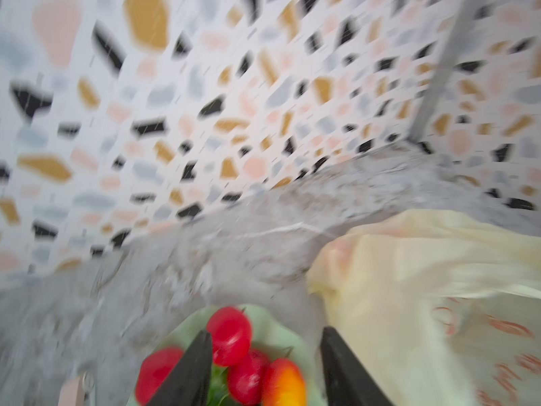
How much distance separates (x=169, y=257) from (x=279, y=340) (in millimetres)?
268

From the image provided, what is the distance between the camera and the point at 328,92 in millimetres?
485

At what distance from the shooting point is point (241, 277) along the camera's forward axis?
408 millimetres

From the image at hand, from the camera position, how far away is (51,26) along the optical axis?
258 millimetres

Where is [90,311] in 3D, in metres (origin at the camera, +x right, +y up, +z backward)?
(-0.309, -0.174, -0.378)

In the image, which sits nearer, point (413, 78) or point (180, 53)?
point (180, 53)

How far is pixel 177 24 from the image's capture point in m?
0.31

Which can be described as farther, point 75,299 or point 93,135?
point 75,299

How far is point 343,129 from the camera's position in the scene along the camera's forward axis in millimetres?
563

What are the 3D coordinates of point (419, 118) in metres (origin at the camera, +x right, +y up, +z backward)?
(0.417, 0.221, -0.653)

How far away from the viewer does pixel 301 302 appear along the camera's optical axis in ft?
1.23

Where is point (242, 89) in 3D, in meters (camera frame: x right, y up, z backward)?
(-0.050, 0.183, -0.400)

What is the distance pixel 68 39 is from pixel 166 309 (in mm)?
371

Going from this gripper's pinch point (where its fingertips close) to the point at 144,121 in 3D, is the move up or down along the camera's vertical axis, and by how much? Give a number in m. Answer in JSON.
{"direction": "up", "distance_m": 0.173}

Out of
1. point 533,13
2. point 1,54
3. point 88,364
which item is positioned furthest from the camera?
point 533,13

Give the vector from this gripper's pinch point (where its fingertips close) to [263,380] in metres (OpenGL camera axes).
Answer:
(-0.006, -0.137, -0.161)

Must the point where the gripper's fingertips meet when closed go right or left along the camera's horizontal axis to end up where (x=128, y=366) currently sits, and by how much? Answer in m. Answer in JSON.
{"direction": "left", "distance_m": 0.209}

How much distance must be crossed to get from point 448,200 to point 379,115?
0.25 m

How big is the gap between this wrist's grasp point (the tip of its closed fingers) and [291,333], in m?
0.22

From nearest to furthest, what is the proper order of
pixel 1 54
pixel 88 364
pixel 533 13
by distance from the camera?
pixel 1 54, pixel 88 364, pixel 533 13

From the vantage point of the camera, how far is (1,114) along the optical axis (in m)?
0.28

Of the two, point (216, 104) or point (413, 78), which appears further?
point (413, 78)

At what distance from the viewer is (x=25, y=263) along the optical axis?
0.41m

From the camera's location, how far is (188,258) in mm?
438

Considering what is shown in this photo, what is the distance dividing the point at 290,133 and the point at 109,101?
326 mm

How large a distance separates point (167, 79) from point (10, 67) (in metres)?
0.17

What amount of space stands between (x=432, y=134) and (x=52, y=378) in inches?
37.40
